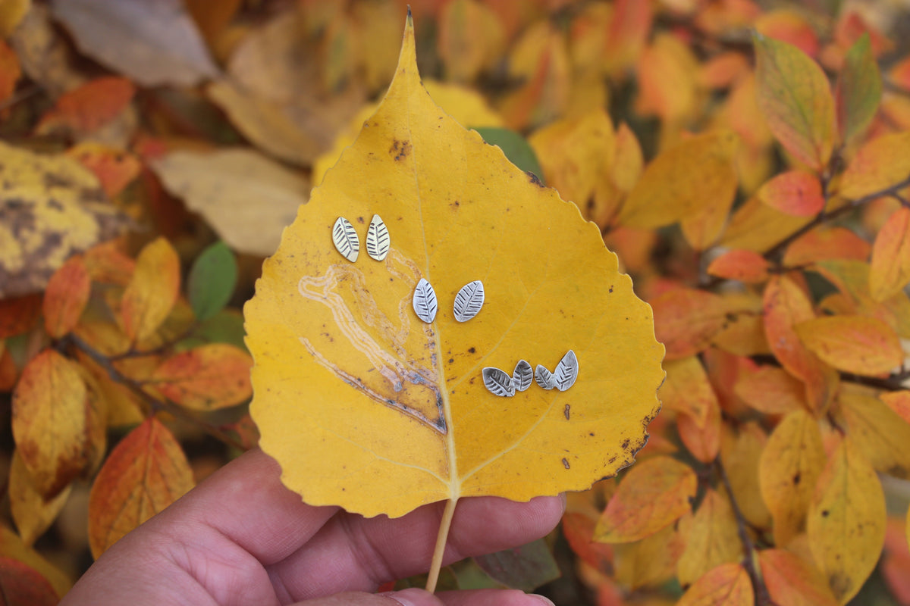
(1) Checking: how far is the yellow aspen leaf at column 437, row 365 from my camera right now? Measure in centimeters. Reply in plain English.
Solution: In this image, the depth of the yellow aspen leaf at column 437, row 365 is roughly 20.3 centimeters.
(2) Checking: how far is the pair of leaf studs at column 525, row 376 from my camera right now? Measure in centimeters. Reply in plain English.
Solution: In this image, the depth of the pair of leaf studs at column 525, row 376 is roughly 20.2 centimeters.
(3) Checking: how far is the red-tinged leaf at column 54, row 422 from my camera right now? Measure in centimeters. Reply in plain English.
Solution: In this image, the depth of the red-tinged leaf at column 54, row 422 is roughly 22.0 centimeters.
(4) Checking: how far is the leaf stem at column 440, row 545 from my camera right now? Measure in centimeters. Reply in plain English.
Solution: In this image, the depth of the leaf stem at column 440, row 545 is roughly 20.6 centimeters.
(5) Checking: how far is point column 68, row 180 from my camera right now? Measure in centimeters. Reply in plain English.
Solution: In this image, the depth of point column 68, row 180 is roughly 25.3 centimeters.
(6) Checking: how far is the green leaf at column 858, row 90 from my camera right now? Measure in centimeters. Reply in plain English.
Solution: In this image, the depth of the green leaf at column 858, row 90 is roughly 22.4 centimeters.
